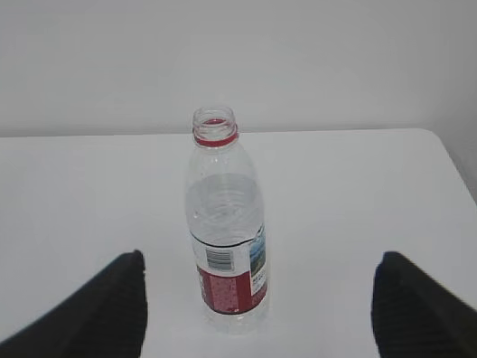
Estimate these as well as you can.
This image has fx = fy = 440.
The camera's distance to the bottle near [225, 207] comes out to 33.4 cm.
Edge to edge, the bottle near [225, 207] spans 6.0 cm.
